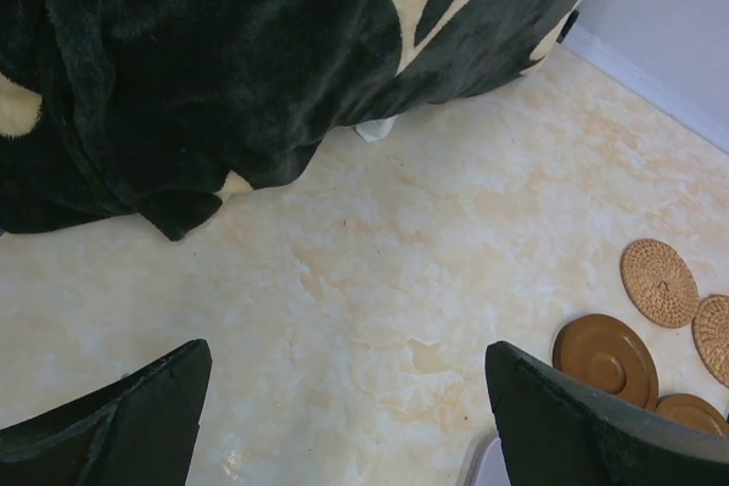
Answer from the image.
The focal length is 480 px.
Question: What is the depth gap between the gripper fingertips and the brown coaster at (598,350), along the approach direction only?
(1) 457 mm
(2) 99 mm
(3) 165 mm
(4) 274 mm
Answer: (3)

Question: is the brown coaster at (598,350) on the gripper's right side
(1) Yes
(2) No
Answer: (1)

